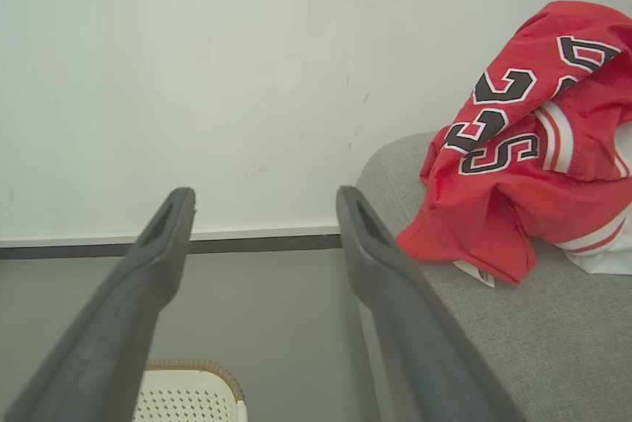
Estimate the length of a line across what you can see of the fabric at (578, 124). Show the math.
Physical size ~ 21.6 cm
Edges: (508, 282), (626, 17)
Apparent size = sqrt((626 - 508)**2 + (282 - 17)**2) = 290 px
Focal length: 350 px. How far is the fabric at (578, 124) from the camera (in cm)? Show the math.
Depth = focal length * physical size / apparent size = 350 * 21.6 / 290 = 26.1 cm
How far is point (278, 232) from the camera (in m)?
0.79
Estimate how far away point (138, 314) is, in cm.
7.3
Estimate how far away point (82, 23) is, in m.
0.60
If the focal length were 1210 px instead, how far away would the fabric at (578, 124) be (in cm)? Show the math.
Depth = focal length * physical size / apparent size = 1210 * 21.6 / 290 = 90.1 cm
